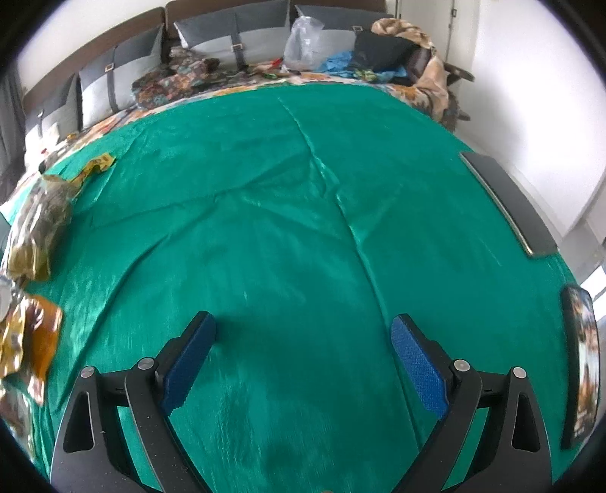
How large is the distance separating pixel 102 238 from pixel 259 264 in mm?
152

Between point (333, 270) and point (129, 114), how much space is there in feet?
3.41

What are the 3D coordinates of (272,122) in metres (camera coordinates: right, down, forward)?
(-0.034, -0.163, 0.261)

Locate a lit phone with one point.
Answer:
(579, 364)

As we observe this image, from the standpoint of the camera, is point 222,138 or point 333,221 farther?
point 222,138

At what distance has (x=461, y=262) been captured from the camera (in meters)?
0.13

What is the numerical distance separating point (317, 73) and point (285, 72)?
0.15m

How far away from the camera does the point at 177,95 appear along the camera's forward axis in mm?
624

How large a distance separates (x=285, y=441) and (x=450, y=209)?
19.7 centimetres

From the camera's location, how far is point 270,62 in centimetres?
76.0

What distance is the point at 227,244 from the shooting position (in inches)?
5.68

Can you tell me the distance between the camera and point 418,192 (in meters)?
0.17

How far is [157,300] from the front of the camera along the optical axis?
0.12 m

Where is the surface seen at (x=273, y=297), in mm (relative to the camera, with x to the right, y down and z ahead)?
(-14, 24, 123)

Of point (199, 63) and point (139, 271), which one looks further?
point (199, 63)

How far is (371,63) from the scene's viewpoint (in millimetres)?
716

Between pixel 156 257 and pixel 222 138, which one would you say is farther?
pixel 222 138

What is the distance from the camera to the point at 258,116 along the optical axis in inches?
10.85
